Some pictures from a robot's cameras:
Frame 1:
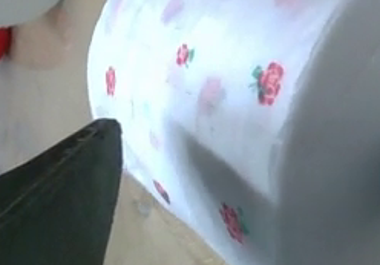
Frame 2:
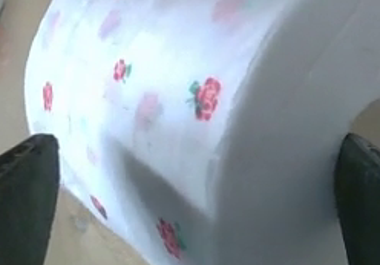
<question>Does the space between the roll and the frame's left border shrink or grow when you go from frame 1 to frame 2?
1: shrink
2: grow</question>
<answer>1</answer>
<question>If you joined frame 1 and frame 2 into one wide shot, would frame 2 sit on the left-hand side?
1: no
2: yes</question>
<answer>1</answer>
